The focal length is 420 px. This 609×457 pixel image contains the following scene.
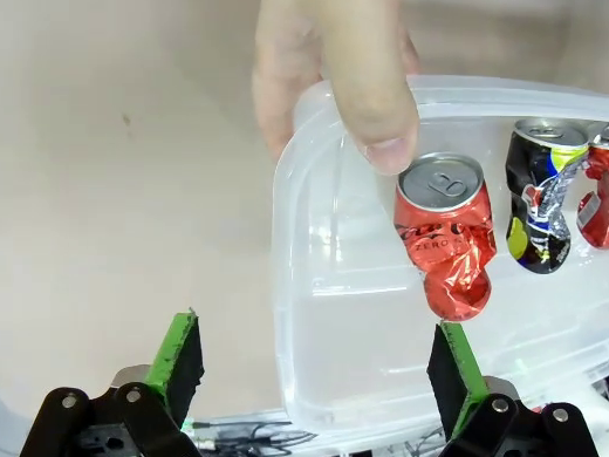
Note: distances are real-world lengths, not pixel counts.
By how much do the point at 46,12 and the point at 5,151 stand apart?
0.131m

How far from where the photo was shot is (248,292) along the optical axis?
436 mm

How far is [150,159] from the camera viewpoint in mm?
340

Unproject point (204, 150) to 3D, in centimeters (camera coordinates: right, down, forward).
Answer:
(-8.4, -6.5, 34.5)

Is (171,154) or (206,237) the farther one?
(206,237)

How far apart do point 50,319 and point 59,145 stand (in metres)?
0.215

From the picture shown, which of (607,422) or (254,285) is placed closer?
(254,285)

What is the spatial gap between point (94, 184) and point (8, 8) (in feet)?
0.569

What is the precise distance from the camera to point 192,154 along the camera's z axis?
1.131ft

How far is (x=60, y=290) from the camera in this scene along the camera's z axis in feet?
1.300

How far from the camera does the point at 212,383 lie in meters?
0.511

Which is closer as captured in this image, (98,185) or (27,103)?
(27,103)

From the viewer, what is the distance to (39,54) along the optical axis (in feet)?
0.891

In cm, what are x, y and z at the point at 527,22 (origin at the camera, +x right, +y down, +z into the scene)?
(20.6, -18.8, 32.1)

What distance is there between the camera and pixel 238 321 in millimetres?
457

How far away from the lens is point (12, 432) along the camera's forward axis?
1.934 m

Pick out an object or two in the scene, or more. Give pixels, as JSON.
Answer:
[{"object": "tub", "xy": [312, 312]}]

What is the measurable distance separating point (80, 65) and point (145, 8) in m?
0.069
